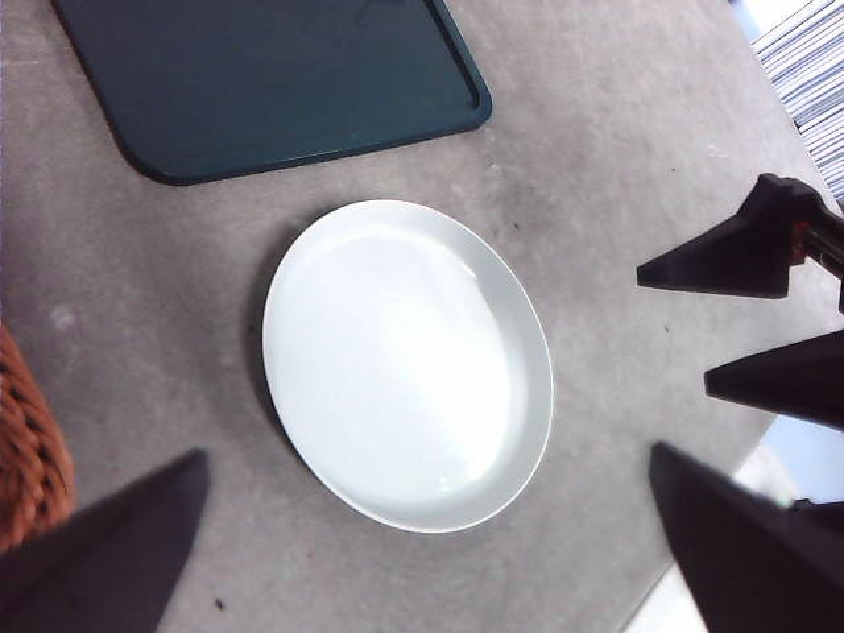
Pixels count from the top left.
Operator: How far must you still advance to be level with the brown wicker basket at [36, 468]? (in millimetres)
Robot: 44 millimetres
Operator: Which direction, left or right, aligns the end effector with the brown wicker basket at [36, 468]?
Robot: left
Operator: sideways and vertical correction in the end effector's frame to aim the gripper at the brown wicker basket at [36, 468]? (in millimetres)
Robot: left: 116 millimetres and down: 32 millimetres
